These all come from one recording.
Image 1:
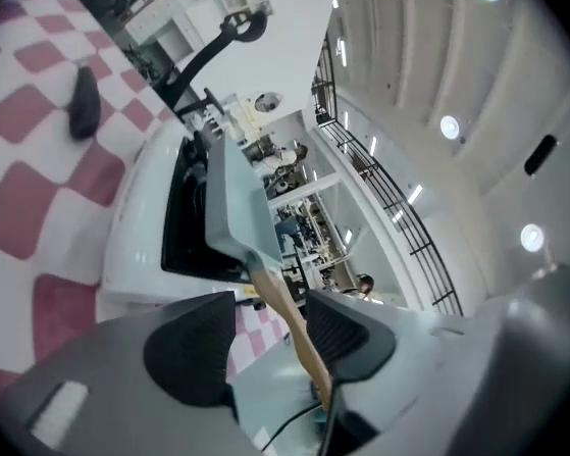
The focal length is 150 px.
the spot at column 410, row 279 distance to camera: 8.9 ft
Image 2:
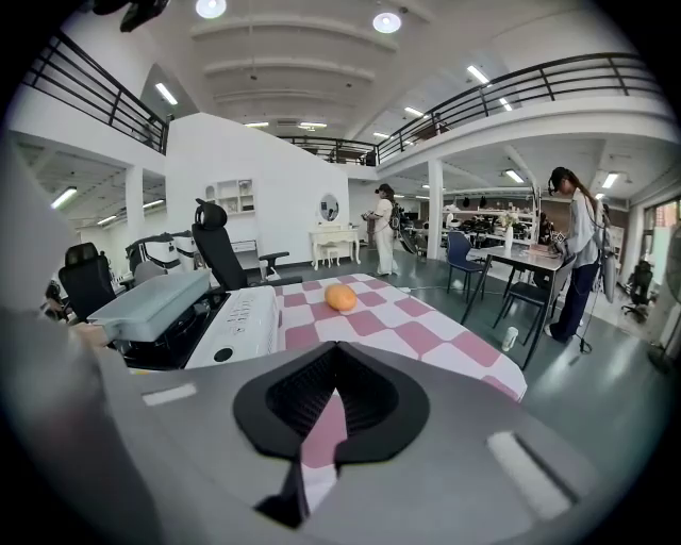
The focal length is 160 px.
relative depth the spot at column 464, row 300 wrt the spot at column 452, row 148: -2.1 ft
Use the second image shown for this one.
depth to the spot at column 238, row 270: 3.3 ft
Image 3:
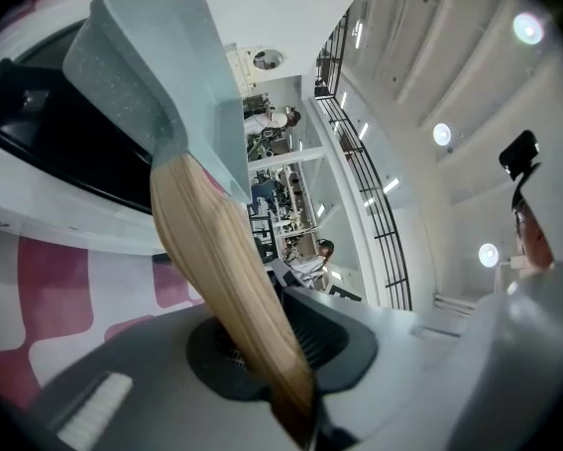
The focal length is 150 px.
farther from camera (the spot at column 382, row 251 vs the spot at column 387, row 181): the spot at column 387, row 181
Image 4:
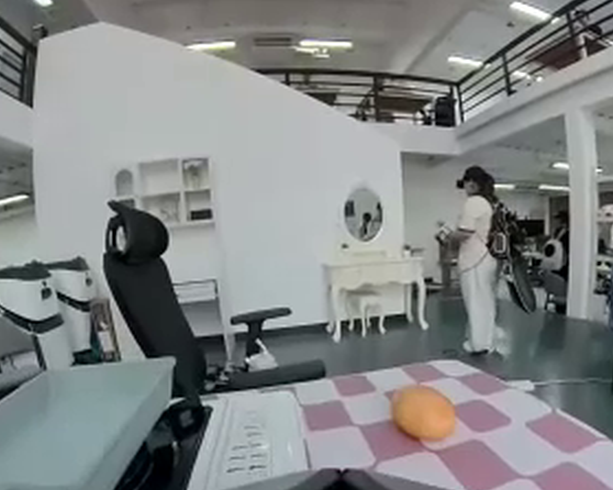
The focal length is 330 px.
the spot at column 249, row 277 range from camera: 11.3 ft
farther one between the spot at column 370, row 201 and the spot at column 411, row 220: the spot at column 411, row 220
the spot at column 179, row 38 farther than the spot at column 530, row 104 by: 12.3 ft
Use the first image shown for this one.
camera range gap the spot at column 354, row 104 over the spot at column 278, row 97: 8.3 ft
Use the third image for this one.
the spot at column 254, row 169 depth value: 12.7 ft
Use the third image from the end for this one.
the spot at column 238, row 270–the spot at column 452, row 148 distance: 13.2 ft
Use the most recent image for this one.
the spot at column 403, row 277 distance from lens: 10.8 ft
